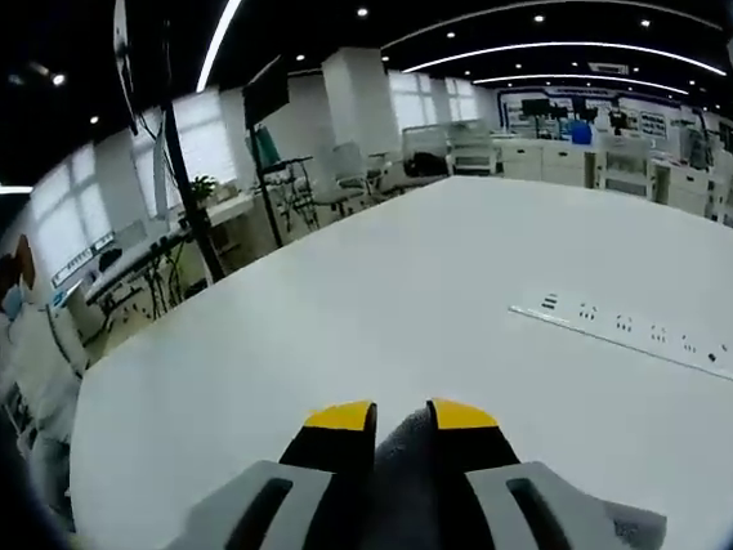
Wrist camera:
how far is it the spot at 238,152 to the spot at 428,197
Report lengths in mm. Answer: ~4288 mm
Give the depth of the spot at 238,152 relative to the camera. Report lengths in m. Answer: ~3.826 m
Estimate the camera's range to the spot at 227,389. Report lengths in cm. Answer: ~22.8 cm
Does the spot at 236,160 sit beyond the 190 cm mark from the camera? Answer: yes
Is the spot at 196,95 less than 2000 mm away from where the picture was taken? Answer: no
